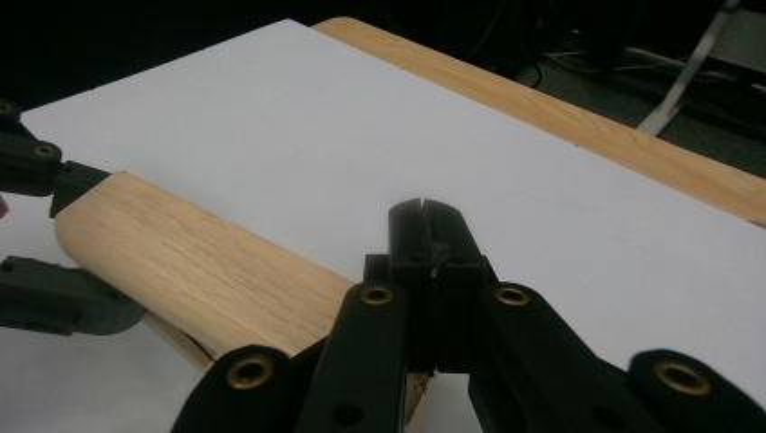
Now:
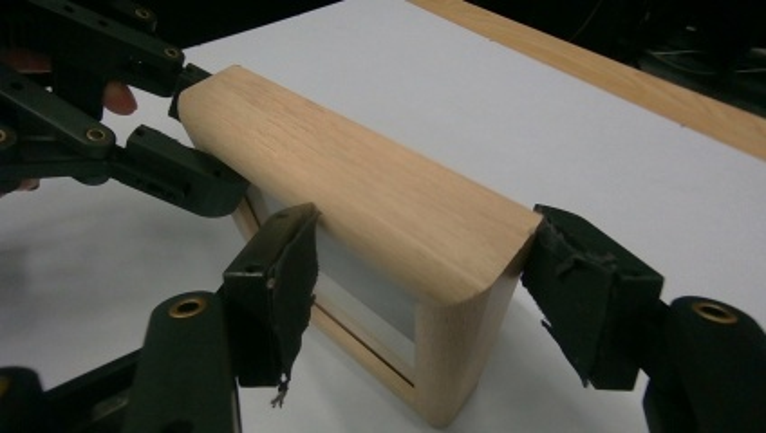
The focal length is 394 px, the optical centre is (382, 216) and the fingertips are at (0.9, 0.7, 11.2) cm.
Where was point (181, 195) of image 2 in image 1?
[70, 326]
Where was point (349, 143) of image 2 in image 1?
[255, 265]
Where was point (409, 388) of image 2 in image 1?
out of view
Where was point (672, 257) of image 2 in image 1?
[561, 284]
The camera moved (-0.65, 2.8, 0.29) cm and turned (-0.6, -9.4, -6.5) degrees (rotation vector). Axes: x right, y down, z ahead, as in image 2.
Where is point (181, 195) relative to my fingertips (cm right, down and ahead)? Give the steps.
In image 1: (70, 326)
Lens distortion: small
With the camera's turn undone = (70, 326) rotated by (0.6, 9.4, 6.5) degrees = (156, 282)
Parallax in y = 282 − 195 = 87 px
Pixels from centre = 282 − 216 = 66 px
Depth = (focal length × move down − pixels from centre × move ahead) ÷ parallax = (394 × 2.8 − 66 × 0.29) ÷ 87 = (1103.2 − 19.14) ÷ 87 = 1084.06 ÷ 87 = 12.5 cm
Right of the camera = (x − centre x) × depth ÷ focal length = (181 − 382) × 12.5 ÷ 394 = -6.4 cm
Down from the camera = (y − centre y) × depth ÷ focal length = (195 − 216) × 12.5 ÷ 394 = -0.7 cm
Offset = (right, down, depth) − fingertips = (-6.4, -0.7, 12.5) − (0.9, 0.7, 11.2) = (-7.3, -1.4, 1.3) cm
Would closing now pinch that exact spot? no
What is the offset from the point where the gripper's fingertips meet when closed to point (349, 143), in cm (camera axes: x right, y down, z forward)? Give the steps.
In image 1: (255, 265)
Lens distortion: small
With the camera's turn undone = (255, 265) rotated by (0.6, 9.4, 6.5) degrees = (319, 248)
Parallax in y = 248 − 143 = 105 px
Pixels from centre = 248 − 216 = 32 px
Depth = (focal length × move down − pixels from centre × move ahead) ÷ parallax = (394 × 2.8 − 32 × 0.29) ÷ 105 = (1103.2 − 9.28) ÷ 105 = 1093.92 ÷ 105 = 10.4 cm
Right of the camera = (x − centre x) × depth ÷ focal length = (349 − 382) × 10.4 ÷ 394 = -0.9 cm
Down from the camera = (y − centre y) × depth ÷ focal length = (143 − 216) × 10.4 ÷ 394 = -1.9 cm
Offset = (right, down, depth) − fingertips = (-0.9, -1.9, 10.4) − (0.9, 0.7, 11.2) = (-1.8, -2.6, -0.8) cm
Would closing now pinch that exact spot? no
